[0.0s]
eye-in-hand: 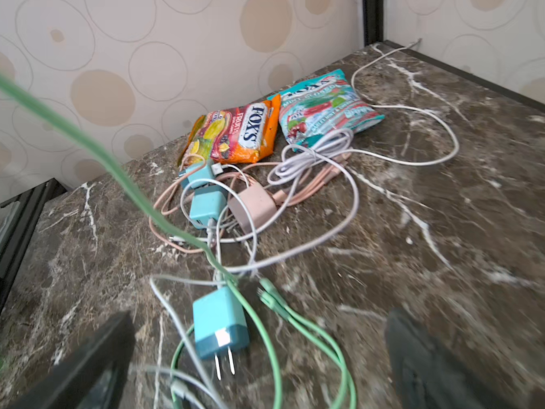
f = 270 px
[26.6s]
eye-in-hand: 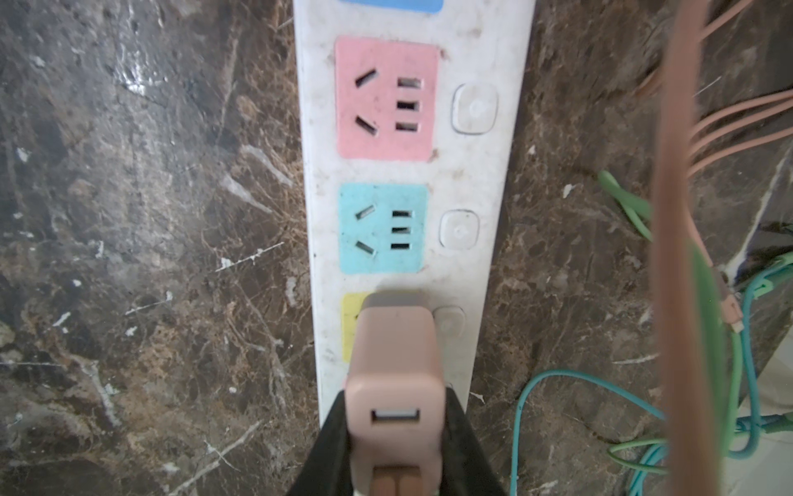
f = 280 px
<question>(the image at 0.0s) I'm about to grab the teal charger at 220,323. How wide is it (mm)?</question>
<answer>45 mm</answer>
